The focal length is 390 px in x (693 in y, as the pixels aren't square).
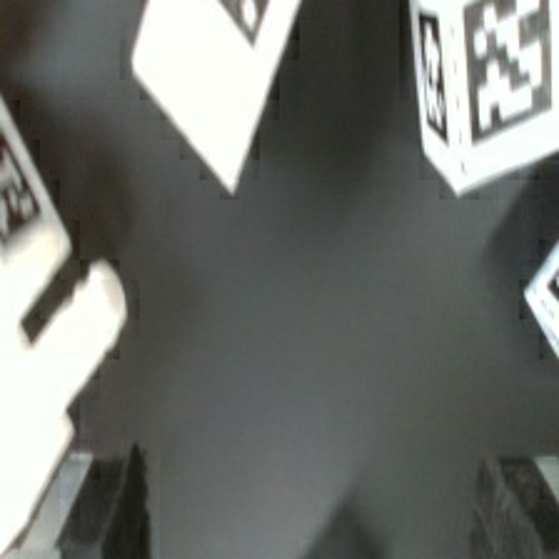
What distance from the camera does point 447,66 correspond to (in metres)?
0.10

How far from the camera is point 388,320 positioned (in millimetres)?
146

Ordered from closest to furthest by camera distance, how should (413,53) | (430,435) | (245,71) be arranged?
(245,71)
(413,53)
(430,435)

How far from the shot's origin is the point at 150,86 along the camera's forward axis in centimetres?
10.3

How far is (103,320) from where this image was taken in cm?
13.0

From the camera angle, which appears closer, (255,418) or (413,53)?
(413,53)

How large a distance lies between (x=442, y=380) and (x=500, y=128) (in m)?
0.07

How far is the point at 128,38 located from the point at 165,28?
0.04 meters

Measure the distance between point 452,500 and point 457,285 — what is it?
5.2 centimetres

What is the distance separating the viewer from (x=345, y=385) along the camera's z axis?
0.499 feet

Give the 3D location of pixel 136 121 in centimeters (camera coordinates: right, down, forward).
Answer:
(-5.1, -3.0, 13.6)

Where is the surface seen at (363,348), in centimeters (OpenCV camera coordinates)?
(3.0, 1.5, 14.9)

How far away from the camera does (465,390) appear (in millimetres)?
150

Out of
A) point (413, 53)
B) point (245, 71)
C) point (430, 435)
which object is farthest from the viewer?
point (430, 435)

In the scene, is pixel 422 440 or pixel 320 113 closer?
pixel 320 113

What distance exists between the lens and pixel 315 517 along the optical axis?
16.4 centimetres

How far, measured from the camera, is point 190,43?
0.10 m

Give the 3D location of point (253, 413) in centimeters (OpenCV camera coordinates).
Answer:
(-1.2, 3.1, 15.6)

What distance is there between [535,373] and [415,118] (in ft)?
0.24

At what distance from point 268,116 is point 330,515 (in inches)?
3.73

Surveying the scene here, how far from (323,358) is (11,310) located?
113 millimetres

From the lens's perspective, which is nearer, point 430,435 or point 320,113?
point 320,113

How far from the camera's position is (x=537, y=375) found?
148 mm
